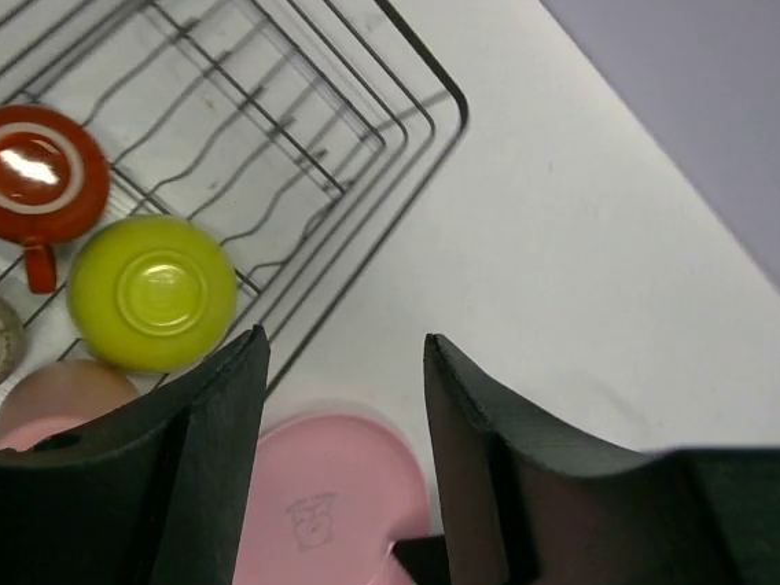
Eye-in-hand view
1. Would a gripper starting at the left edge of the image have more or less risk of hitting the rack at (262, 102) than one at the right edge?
more
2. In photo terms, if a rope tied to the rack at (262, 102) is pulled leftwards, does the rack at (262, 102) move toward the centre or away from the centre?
away from the centre
